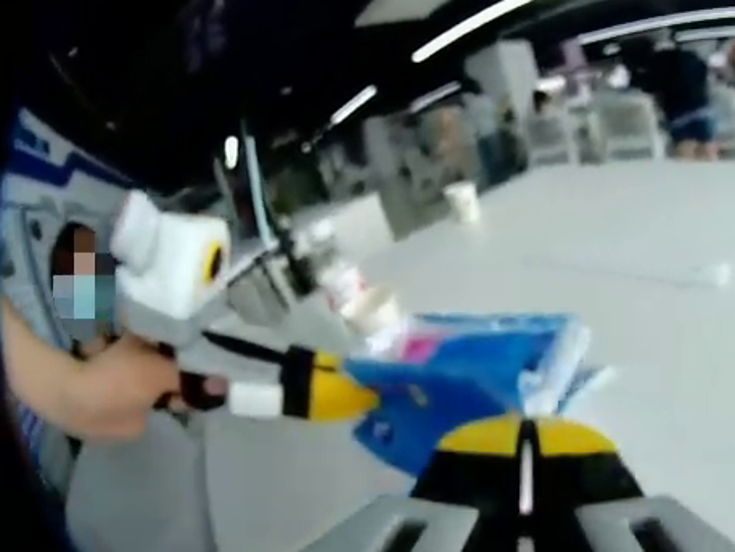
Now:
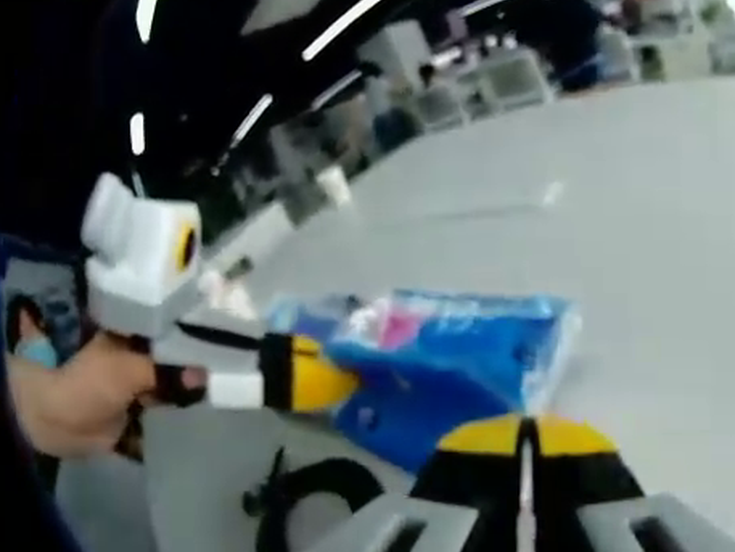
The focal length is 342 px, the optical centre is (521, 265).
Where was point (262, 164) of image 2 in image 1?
[354, 152]
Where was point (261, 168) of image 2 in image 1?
[352, 155]
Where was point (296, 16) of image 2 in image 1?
[412, 18]
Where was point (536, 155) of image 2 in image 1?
[691, 224]
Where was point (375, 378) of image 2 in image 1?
moved
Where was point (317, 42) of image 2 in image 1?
[428, 47]
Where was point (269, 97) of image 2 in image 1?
[373, 89]
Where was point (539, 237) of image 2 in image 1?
[721, 318]
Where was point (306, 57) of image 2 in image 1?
[415, 58]
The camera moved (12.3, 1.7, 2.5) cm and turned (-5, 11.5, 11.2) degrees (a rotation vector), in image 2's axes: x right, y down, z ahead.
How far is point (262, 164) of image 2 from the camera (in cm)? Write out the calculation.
Match in image 1: (354, 152)
Lens distortion: too large to triangulate
Depth by eye: about 371.1 cm
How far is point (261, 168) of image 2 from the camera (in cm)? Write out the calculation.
Match in image 1: (352, 155)
Lens distortion: too large to triangulate
Depth by eye: about 370.9 cm
